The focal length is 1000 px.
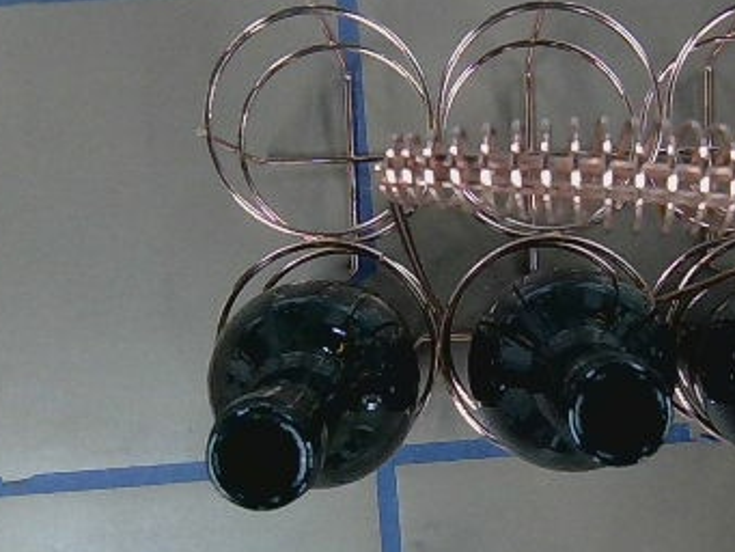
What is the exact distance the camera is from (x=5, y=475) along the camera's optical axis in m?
0.516

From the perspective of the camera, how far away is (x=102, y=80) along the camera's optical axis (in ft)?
1.684

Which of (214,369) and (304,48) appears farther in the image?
(304,48)

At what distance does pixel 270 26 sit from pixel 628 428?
320mm

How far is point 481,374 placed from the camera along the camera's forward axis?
35.1 centimetres

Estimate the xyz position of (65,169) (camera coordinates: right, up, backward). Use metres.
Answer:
(-0.145, 0.051, -0.515)

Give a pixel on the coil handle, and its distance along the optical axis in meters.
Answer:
[639,180], 0.177 meters

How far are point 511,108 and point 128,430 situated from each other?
247 mm

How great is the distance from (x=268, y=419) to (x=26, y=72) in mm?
334

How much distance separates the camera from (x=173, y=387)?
0.508 meters

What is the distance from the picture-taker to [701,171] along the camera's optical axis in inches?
6.86

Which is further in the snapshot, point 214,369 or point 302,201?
point 302,201

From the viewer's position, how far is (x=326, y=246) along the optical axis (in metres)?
0.472

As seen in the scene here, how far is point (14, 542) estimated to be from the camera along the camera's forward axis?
1.691 feet

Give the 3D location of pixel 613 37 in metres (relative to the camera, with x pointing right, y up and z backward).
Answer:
(0.120, 0.116, -0.485)

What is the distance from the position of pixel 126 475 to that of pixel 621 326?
28.7 centimetres

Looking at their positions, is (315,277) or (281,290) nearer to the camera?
(281,290)

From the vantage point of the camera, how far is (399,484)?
0.495 m
